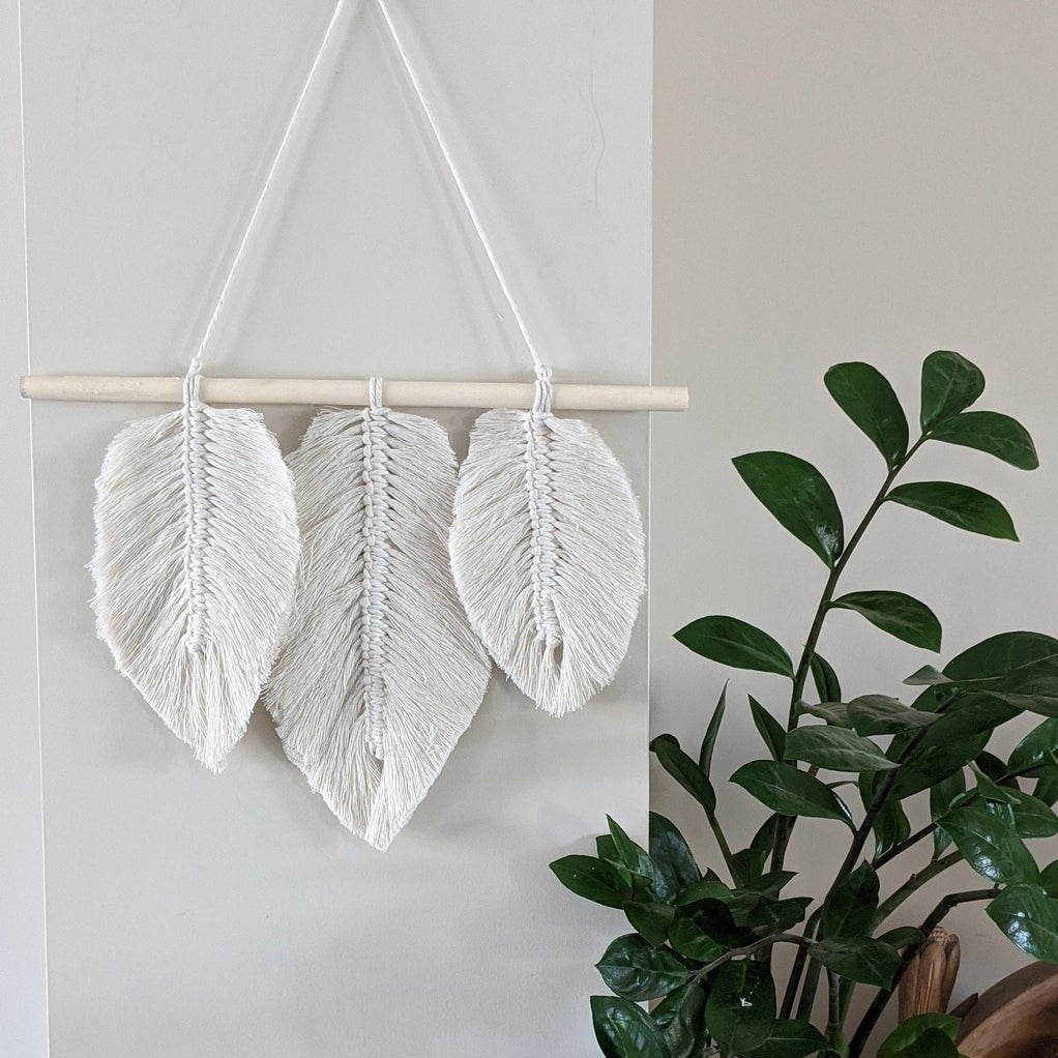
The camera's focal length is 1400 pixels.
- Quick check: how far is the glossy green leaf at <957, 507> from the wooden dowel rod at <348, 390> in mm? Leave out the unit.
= 364
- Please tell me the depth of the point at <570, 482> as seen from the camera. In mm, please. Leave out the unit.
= 820
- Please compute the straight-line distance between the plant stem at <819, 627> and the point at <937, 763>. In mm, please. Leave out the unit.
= 121
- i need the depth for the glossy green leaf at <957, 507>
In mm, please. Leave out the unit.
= 824
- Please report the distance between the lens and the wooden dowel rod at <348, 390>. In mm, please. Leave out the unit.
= 809
